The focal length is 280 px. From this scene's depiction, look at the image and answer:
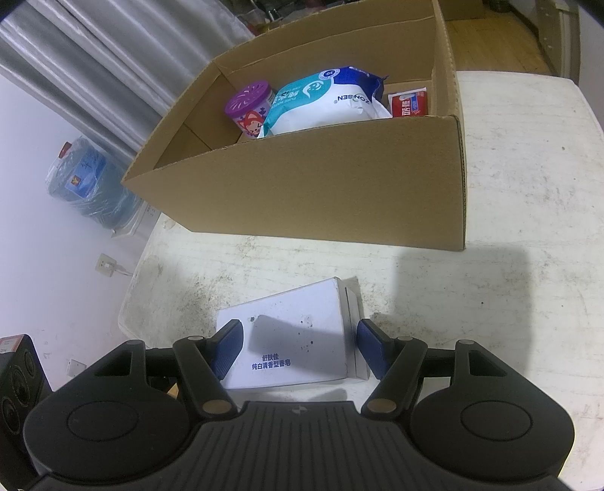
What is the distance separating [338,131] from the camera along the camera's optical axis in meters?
0.11

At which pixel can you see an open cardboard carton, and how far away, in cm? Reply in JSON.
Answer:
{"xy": [321, 181], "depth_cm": 15.0}

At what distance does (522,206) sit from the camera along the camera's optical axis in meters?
0.15

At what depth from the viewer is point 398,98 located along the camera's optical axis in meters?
0.24

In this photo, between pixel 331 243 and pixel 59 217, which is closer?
pixel 331 243

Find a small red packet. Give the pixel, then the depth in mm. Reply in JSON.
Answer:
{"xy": [410, 104], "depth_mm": 220}

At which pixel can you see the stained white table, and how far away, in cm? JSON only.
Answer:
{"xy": [529, 189], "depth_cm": 15.3}

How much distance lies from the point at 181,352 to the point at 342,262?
152mm

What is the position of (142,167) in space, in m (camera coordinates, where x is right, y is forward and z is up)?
(-0.170, 0.260, 0.096)

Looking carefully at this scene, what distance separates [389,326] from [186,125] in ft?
1.02

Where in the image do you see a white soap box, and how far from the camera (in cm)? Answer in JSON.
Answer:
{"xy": [302, 298], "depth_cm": 14.1}

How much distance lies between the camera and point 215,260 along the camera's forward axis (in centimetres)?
28.8

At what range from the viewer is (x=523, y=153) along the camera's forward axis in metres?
0.16

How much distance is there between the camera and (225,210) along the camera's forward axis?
0.760ft

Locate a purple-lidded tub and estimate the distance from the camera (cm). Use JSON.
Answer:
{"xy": [249, 110], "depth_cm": 30.4}

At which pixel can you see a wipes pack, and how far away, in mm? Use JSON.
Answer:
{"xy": [325, 102], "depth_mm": 212}

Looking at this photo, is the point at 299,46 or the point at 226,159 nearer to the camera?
the point at 226,159

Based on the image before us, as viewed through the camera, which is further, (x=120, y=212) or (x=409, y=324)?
(x=120, y=212)

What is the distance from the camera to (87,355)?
0.97 m

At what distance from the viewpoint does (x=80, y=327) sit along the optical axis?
0.95 meters

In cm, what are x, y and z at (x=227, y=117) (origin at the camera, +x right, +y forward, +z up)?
(-9.8, 34.7, 19.2)

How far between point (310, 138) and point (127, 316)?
365 mm
